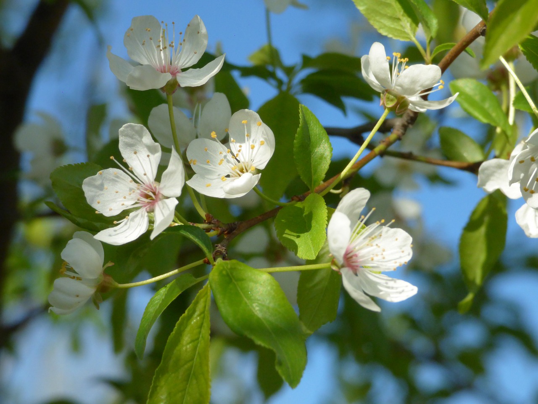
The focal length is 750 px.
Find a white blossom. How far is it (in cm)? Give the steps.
Location: (368, 252)
Edge pixels: (343, 198), (390, 301)
Apparent size = √((390 - 343)² + (301 - 198)²) = 113 px
Physical size ≈ 2.3 cm
Distance from the camera = focal length × physical size / apparent size = 750 × 2.3 / 113 = 15.3 cm
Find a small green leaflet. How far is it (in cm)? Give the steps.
Location: (259, 314)
Edge pixels: (218, 261), (303, 370)
Apparent size = √((303 - 218)² + (370 - 261)²) = 138 px
Physical size ≈ 2.5 cm
Distance from the camera = focal length × physical size / apparent size = 750 × 2.5 / 138 = 13.6 cm
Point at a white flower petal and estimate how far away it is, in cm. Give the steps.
Location: (140, 151)
Edge pixels: (127, 123), (153, 181)
Apparent size = √((153 - 127)² + (181 - 123)²) = 64 px
Physical size ≈ 1.3 cm
Distance from the camera = focal length × physical size / apparent size = 750 × 1.3 / 64 = 15.2 cm
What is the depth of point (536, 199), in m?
0.152
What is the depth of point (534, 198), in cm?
15.2
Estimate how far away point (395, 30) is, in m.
0.173
